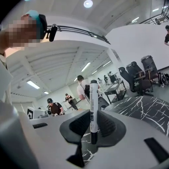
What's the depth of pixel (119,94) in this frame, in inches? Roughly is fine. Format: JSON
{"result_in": 75}

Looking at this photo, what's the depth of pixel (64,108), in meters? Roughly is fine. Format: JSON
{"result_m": 5.47}

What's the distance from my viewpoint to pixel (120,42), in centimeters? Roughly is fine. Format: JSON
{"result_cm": 212}

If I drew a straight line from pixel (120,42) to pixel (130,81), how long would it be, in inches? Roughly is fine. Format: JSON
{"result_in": 122}

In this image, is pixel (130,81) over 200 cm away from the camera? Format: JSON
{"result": false}

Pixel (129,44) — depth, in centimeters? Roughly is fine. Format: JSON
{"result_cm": 170}

